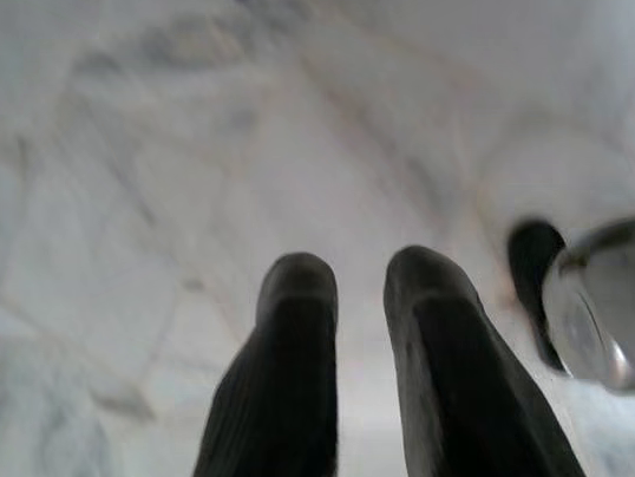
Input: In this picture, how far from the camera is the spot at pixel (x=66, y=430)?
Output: 0.845 meters
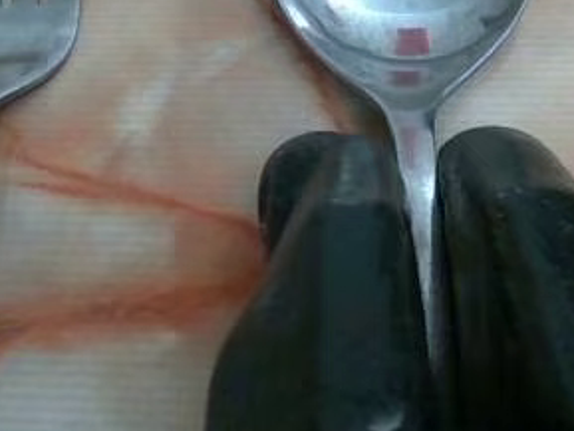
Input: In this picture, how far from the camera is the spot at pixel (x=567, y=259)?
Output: 0.078 meters
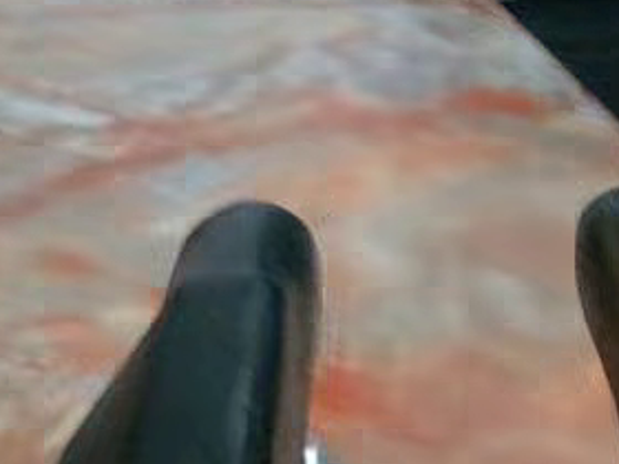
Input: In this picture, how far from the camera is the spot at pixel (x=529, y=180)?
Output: 0.412 meters
